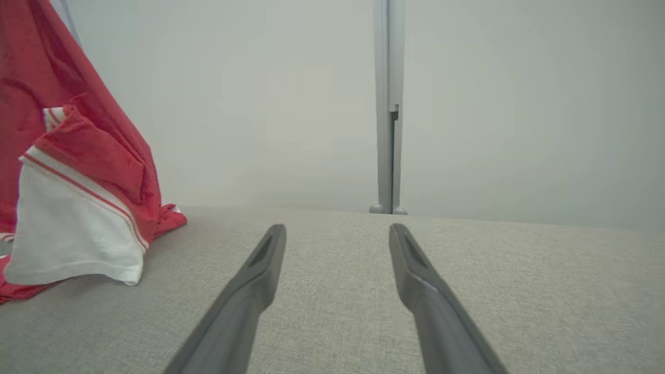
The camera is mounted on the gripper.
Of point x=134, y=30 and point x=396, y=116, the camera is farther from point x=134, y=30.
The distance from the camera to point x=91, y=133 is 241 millimetres.
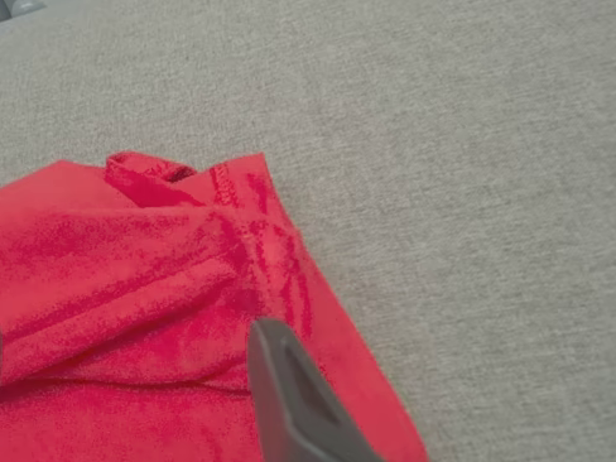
Of point x=94, y=420 and point x=370, y=121, the camera is farther from point x=370, y=121.
The distance from the camera to point x=299, y=260 is 176 millimetres.
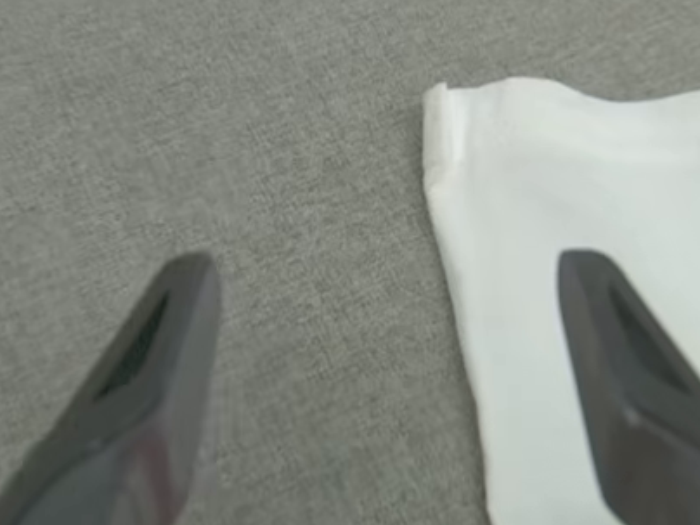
Of point x=207, y=75 and point x=664, y=449, the camera is farther from point x=207, y=75.
The distance from the camera to point x=52, y=104 is 184 millimetres.
